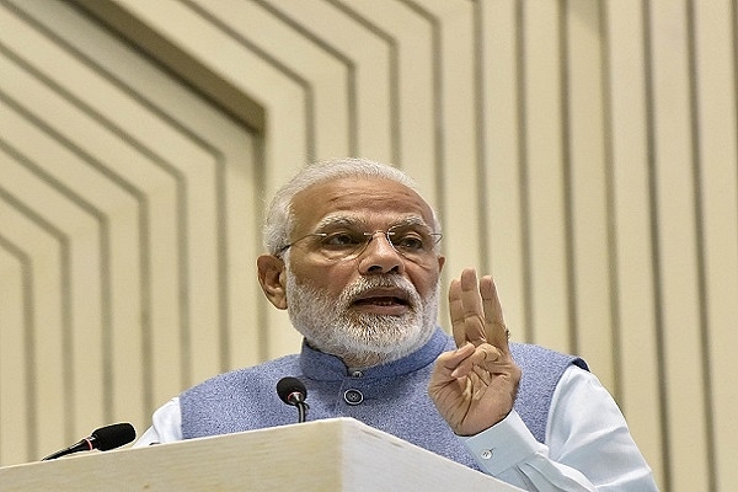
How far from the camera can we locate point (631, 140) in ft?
26.9

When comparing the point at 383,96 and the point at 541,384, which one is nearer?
the point at 541,384

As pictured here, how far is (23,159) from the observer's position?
29.7 ft

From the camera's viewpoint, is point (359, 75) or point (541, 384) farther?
point (359, 75)

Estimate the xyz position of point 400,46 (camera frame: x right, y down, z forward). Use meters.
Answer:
(0.09, -0.56, 8.73)

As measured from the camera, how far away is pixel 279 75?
8.86 m

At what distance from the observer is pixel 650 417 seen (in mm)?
7951

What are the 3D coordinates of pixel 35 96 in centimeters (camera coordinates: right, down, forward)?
(-98, -44, 912)

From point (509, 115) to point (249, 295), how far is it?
952 mm

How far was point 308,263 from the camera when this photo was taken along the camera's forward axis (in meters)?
6.73

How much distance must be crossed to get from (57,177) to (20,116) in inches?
8.7

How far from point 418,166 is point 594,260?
1.96ft

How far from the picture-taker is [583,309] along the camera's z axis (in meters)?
8.21

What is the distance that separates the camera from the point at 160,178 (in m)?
9.03

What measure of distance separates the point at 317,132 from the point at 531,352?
2.41 metres

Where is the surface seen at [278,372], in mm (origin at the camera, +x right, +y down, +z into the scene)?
(-198, 276, 6798)

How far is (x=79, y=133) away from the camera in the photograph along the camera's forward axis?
908 cm

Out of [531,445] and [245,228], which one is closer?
[531,445]

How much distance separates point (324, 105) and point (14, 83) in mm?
996

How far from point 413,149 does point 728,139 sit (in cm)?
94

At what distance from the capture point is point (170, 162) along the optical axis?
29.7 feet
